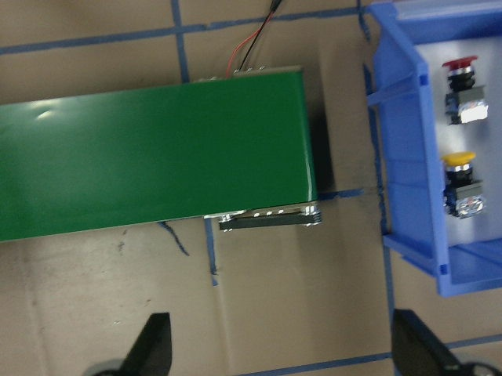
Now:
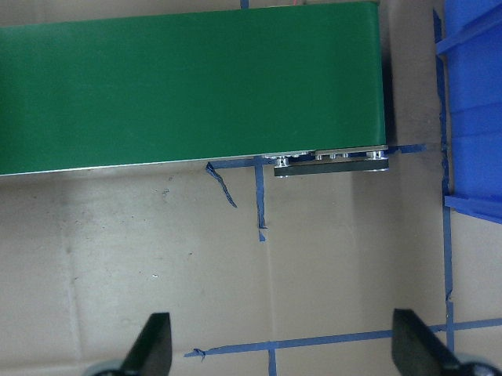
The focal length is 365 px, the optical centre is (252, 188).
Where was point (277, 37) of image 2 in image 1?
[210, 108]
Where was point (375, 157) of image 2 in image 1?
[307, 212]
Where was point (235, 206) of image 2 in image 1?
[188, 254]
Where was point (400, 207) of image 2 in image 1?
[342, 247]
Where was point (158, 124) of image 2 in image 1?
[105, 193]
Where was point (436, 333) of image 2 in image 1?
[381, 360]
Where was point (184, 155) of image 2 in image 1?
[130, 220]
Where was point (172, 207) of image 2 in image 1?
[129, 259]
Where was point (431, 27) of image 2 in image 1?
[362, 79]
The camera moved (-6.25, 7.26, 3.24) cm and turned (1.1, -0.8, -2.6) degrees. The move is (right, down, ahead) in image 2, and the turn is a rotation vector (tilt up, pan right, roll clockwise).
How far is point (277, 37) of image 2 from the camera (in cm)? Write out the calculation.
Same point in image 1: (210, 108)
Lens distortion: small
Without the rotation = (210, 108) rotated by (-1.1, 0.8, 2.6) degrees = (219, 114)
Disparity in y = 114 − 37 = 77 px
Pixels from centre = 114 − 188 = -74 px
Depth = (focal length × move down − pixels from centre × move ahead) / disparity = (365 × 7.26 − (-74) × 3.24) / 77 = (2649.9 − (-239.76)) / 77 = 2889.66 / 77 = 37.5 cm
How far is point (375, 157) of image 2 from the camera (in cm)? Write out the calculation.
Same point in image 1: (307, 212)
Lens distortion: small
Without the rotation = (307, 212) rotated by (-1.1, 0.8, 2.6) degrees = (311, 222)
Disparity in y = 222 − 157 = 65 px
Pixels from centre = 222 − 188 = 34 px
Depth = (focal length × move down − pixels from centre × move ahead) / disparity = (365 × 7.26 − 34 × 3.24) / 65 = (2649.9 − 110.16) / 65 = 2539.74 / 65 = 39.1 cm
